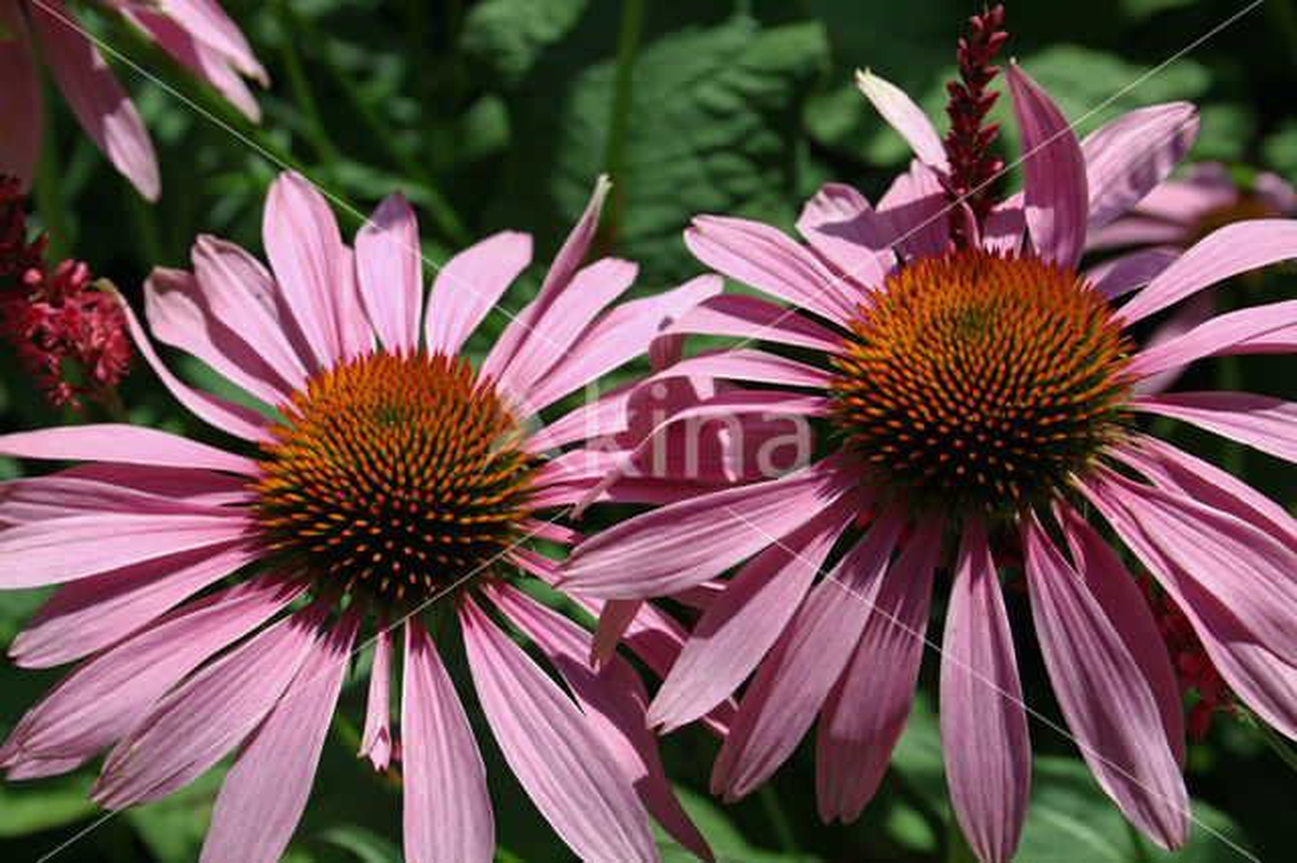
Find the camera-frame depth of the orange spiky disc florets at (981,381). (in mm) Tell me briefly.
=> That's 234 millimetres.
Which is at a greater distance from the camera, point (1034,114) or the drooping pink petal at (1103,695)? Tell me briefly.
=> Point (1034,114) lies farther out.
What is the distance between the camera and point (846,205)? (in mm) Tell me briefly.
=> Roughly 264 millimetres from the viewpoint.
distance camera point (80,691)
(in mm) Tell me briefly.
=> 222 millimetres or so.
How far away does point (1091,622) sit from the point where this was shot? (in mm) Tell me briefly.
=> About 216 millimetres.
